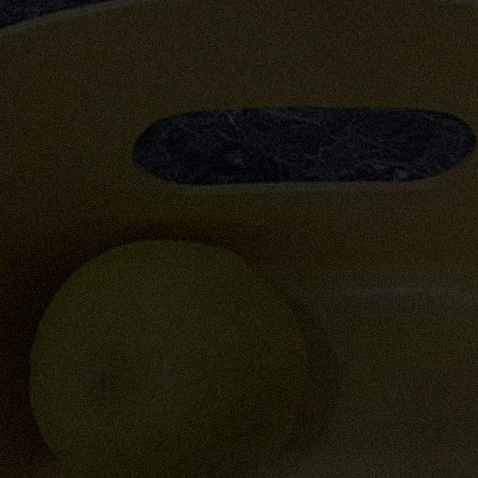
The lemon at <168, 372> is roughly 2.6 inches across.
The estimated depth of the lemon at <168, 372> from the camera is 4.1 inches.
